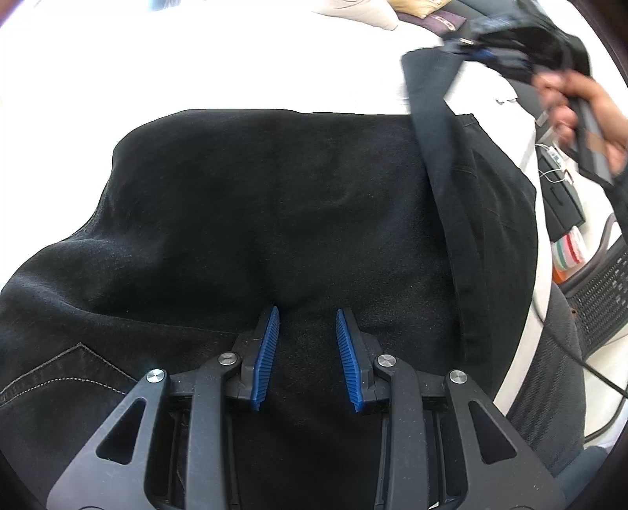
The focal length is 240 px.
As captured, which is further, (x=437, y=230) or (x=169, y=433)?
(x=437, y=230)

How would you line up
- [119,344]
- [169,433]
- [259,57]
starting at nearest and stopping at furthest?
[169,433] → [119,344] → [259,57]

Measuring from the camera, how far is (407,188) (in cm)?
15.5

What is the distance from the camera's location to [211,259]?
12.8 centimetres

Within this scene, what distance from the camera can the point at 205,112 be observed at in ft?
0.425

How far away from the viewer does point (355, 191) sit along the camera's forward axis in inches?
5.88

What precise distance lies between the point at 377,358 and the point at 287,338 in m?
0.062

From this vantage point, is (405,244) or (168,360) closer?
(168,360)

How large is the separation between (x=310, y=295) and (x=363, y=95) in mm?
295

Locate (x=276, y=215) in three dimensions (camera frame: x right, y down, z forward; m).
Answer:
(-0.019, -0.022, 0.140)

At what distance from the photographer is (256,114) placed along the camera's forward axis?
0.141 metres

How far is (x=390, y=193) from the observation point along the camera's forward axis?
0.153 metres

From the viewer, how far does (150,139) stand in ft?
0.383

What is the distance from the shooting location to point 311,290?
138mm

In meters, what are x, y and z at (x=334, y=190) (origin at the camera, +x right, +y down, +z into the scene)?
(0.016, -0.040, 0.148)

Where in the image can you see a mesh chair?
(600, 290)

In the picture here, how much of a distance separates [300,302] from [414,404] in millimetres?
90

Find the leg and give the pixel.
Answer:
[443,156]

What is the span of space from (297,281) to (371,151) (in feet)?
0.349
